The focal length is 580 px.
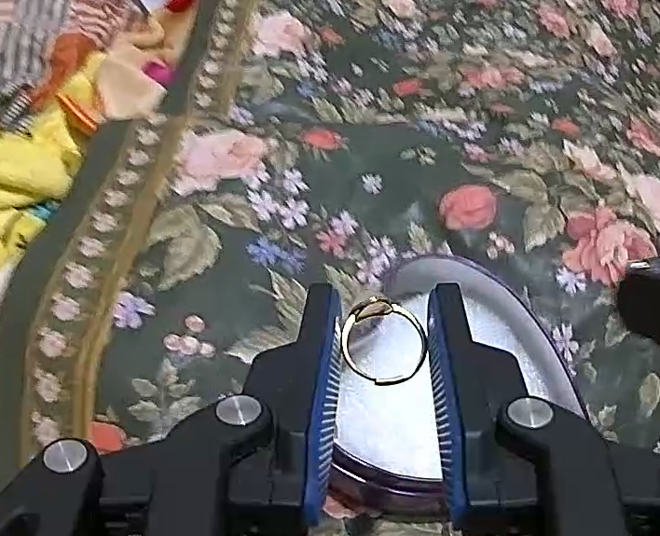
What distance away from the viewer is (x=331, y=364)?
9.8 centimetres

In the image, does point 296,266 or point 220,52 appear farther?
point 220,52

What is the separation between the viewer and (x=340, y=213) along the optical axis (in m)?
0.28

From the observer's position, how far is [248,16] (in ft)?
1.55

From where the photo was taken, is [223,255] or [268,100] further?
[268,100]

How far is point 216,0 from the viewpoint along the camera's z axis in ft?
1.62

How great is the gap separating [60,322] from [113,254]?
42mm

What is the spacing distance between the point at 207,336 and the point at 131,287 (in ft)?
0.13

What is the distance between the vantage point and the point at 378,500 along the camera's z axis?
0.602 ft

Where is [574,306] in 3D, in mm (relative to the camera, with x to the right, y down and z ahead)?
(108, 20, 241)

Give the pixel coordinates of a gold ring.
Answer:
(382,339)

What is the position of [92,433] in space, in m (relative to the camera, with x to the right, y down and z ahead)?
(-0.089, 0.065, 0.197)

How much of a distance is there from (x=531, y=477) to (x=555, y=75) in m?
0.45

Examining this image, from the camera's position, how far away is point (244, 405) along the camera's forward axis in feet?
0.27

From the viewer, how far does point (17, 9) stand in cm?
73.2

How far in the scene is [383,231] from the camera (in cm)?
27.0

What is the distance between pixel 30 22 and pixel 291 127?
2.178 ft

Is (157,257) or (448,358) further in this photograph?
(157,257)
